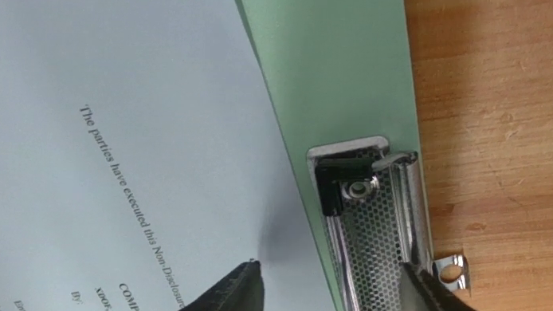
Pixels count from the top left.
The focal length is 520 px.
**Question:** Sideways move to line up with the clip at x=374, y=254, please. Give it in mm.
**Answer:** right: 13 millimetres

